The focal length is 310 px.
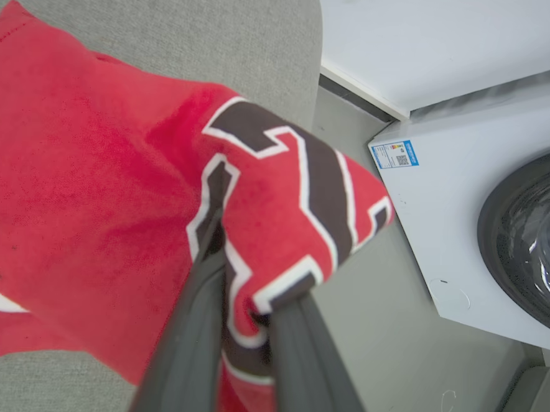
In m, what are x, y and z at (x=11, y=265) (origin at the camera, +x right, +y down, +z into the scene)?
(-0.110, 0.025, 0.115)

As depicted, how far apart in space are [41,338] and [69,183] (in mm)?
100

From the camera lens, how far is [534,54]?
0.572 metres

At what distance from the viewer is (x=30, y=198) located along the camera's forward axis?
11.6 centimetres

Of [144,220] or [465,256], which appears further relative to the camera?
[465,256]

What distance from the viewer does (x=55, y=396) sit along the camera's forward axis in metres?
0.171

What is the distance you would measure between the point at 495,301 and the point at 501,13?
2.361ft

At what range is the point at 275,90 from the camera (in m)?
0.268

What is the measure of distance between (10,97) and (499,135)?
2.480 ft

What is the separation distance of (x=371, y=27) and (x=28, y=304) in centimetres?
63.9

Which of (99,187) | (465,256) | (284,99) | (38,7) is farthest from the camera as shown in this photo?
(465,256)

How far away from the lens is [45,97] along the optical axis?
11.7 centimetres

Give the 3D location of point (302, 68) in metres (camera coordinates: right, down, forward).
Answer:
(0.026, -0.132, 0.293)

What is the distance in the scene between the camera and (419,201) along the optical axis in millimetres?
843

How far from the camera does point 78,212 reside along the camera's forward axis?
4.79 inches

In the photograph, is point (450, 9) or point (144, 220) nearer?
point (144, 220)

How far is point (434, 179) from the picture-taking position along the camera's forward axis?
2.548 ft

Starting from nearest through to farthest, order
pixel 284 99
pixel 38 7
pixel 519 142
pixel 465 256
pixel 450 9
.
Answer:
pixel 38 7 → pixel 284 99 → pixel 450 9 → pixel 519 142 → pixel 465 256

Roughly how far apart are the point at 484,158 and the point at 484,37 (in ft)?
0.782

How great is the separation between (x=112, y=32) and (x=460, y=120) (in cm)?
70.0

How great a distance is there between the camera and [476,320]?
96.8 centimetres

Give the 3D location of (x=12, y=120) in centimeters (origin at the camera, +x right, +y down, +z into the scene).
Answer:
(-11.0, -3.6, 11.3)

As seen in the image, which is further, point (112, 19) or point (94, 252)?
point (112, 19)
